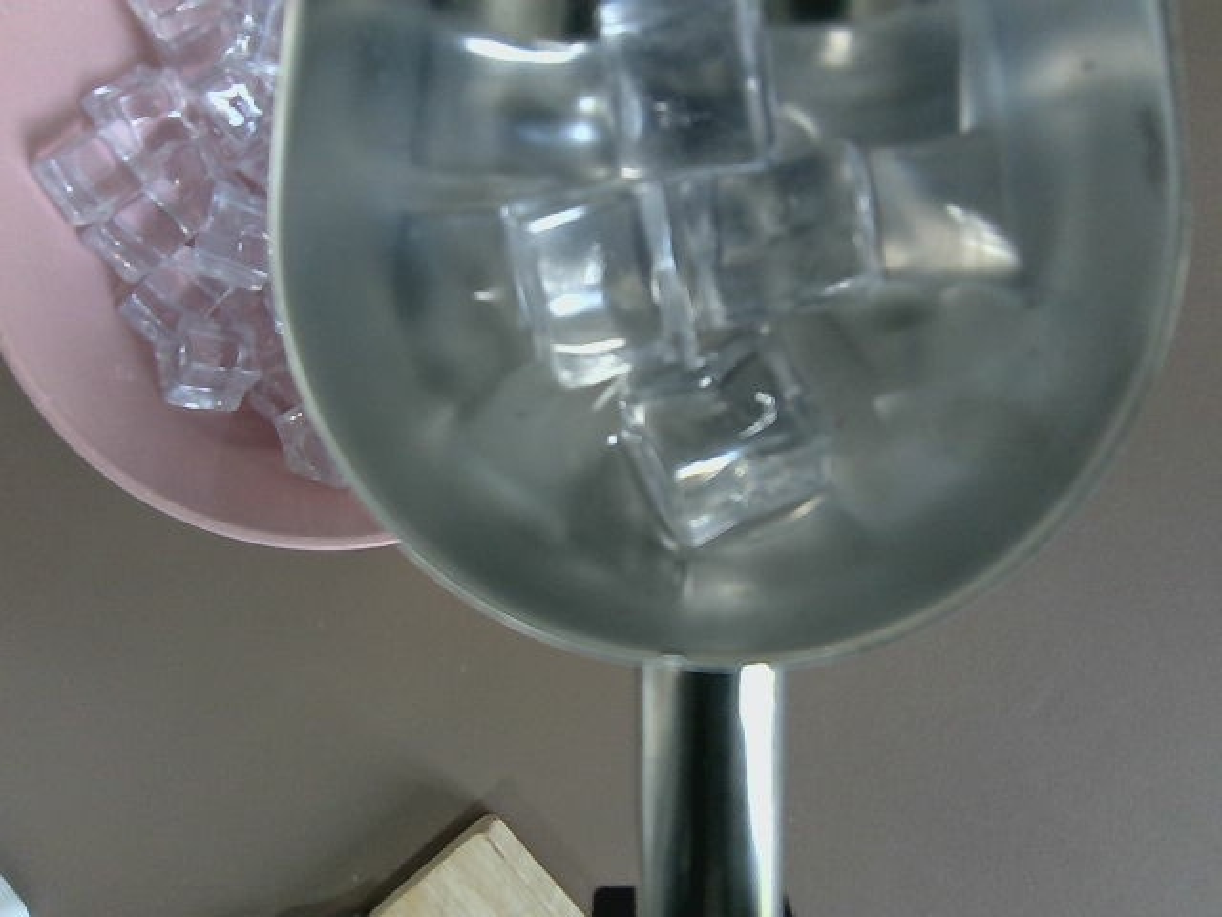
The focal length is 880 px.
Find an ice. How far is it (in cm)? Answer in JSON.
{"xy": [722, 440], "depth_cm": 11.0}
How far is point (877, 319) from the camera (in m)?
0.12
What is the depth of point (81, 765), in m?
0.33
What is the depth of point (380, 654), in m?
0.32
